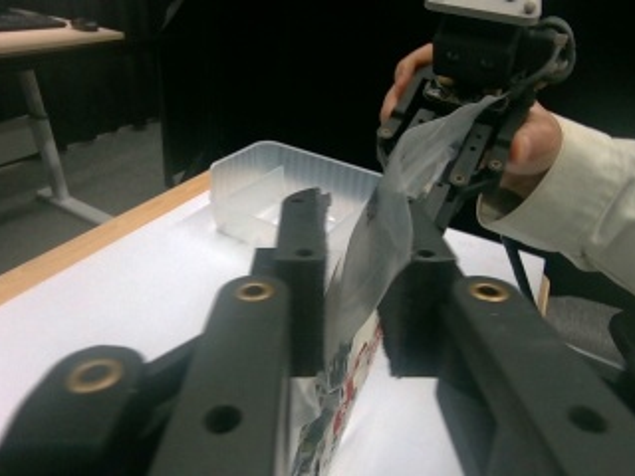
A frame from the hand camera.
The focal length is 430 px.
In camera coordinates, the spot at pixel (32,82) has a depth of 1.59 m.
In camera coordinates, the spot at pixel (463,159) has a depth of 0.24 m.
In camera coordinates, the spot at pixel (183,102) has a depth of 1.46 m.
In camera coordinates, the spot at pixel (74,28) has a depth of 1.32 m.
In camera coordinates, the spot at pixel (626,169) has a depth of 0.32 m.
